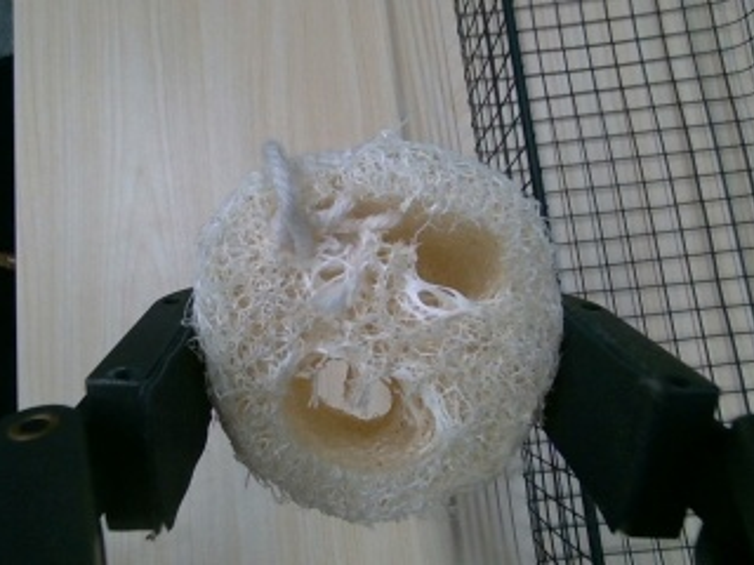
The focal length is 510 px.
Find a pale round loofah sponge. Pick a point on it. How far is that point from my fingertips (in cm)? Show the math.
Where the fingertips would meet: pixel (362, 312), depth ≈ 11.2 cm
Pale round loofah sponge: pixel (375, 311), depth ≈ 7.7 cm
Ahead = object depth - fingertip depth = 7.7 - 11.2 = -3.5 cm
Right of the fingertips ≈ -0.1 cm
Down from the fingertips ≈ -0.2 cm
Distance = sqrt(ahead^2 + right^2 + down^2) = sqrt((-3.5)^2 + (-0.1)^2 + (-0.2)^2) = 3.5 cm
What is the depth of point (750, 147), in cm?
25.4
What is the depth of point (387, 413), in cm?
8.0
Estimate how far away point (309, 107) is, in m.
0.272
